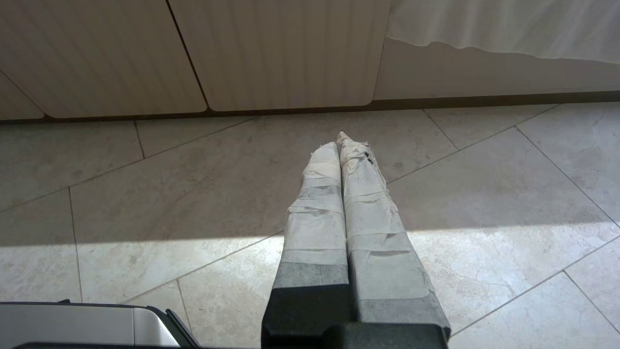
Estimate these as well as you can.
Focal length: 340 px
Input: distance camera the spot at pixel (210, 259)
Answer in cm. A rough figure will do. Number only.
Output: 74
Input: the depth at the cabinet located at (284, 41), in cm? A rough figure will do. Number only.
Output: 71
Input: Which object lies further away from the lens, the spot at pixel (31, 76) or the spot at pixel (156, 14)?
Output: spot at pixel (31, 76)
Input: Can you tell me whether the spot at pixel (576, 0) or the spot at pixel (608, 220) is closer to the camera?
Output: spot at pixel (576, 0)
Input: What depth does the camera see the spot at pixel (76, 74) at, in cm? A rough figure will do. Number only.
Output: 77
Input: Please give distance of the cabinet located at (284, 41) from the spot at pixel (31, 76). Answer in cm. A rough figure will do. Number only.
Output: 59
